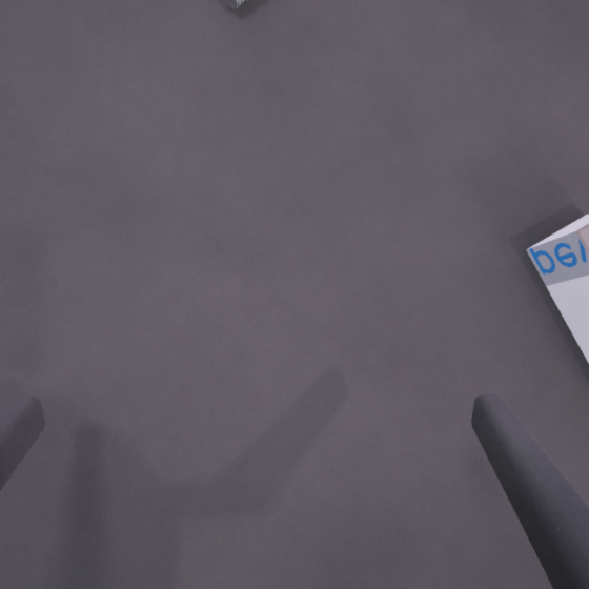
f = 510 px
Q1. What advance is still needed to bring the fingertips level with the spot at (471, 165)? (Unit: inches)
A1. The spot at (471, 165): 4.3 in.

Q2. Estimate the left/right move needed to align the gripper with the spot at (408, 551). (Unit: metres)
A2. About 0.049 m right.

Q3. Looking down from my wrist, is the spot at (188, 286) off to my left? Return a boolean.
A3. true

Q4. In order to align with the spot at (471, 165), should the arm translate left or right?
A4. It's right for the spot at (471, 165).

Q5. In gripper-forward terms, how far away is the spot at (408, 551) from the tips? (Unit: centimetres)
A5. Around 2.0 cm to go.

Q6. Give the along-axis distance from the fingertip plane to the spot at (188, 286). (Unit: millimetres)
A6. 53 mm in the pointing direction.

